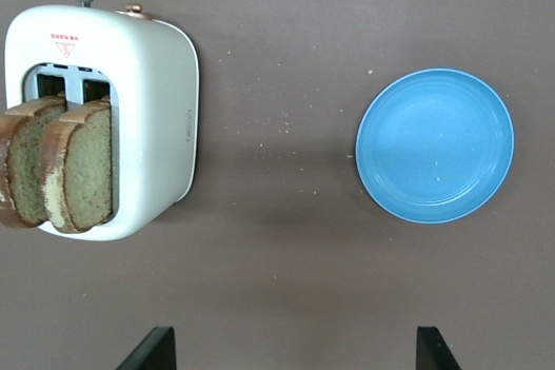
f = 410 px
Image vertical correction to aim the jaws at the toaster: up
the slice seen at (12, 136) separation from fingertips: 291 millimetres
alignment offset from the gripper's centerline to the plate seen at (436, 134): 156 millimetres right and 90 millimetres up
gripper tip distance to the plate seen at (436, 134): 414 millimetres
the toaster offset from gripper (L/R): 196 millimetres left
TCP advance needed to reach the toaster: 207 millimetres
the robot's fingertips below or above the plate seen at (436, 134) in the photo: below
